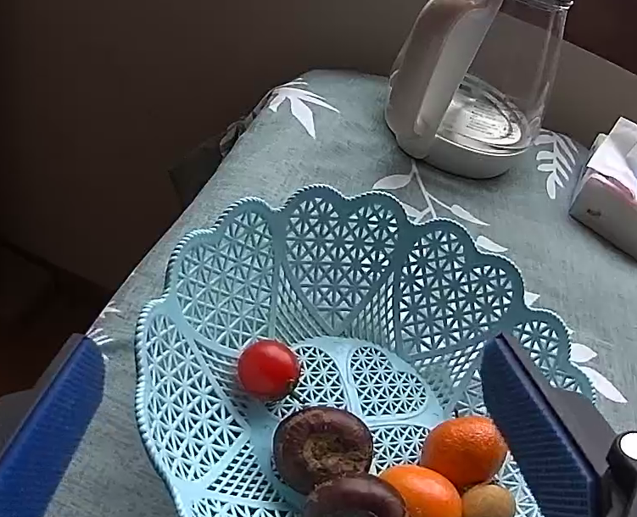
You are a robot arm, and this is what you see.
[request] At what distance from the camera does the spot at pixel <505, 132> appear?
[reply] About 456 millimetres
[request] Checking: how far is the spot at pixel <379, 71> from my camera right now?
[reply] About 654 millimetres
[request] Depth to the spot at pixel <592, 340>, please.
[reply] About 335 millimetres
